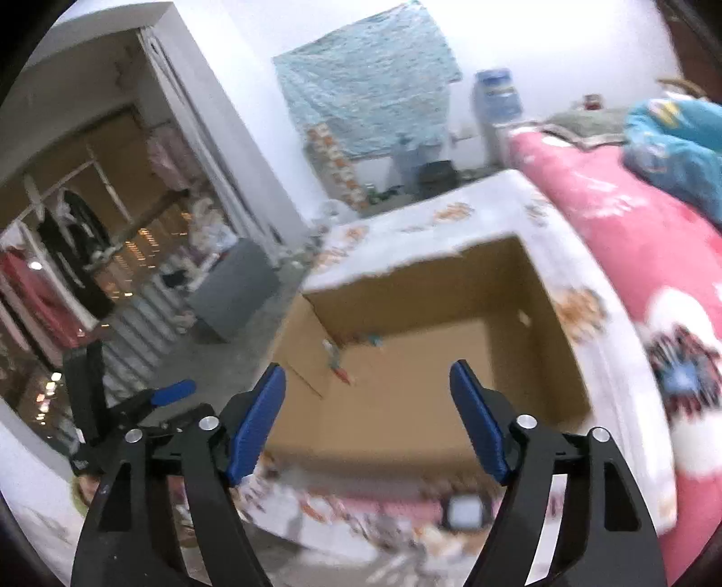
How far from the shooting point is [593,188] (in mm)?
302

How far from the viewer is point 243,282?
158.6 cm

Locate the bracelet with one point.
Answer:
[350,350]

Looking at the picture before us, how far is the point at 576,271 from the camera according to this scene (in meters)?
0.25

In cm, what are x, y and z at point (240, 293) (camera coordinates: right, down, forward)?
(-79.5, -2.4, 157.7)

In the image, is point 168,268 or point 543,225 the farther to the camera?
point 168,268

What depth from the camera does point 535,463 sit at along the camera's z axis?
0.05 m

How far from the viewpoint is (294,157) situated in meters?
1.98

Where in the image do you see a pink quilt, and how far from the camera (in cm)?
(600, 212), 27.5 cm

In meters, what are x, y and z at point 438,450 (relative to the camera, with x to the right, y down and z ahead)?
(0.058, 0.132, 0.207)

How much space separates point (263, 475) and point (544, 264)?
16.46 inches

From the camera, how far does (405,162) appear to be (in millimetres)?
1903

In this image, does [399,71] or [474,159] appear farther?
[474,159]

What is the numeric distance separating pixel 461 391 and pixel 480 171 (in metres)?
2.03

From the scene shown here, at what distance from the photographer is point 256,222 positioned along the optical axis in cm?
181.9

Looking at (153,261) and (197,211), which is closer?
(197,211)

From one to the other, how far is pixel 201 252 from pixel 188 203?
0.52 metres

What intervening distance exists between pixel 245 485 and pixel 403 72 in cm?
216.6

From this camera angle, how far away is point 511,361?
235mm
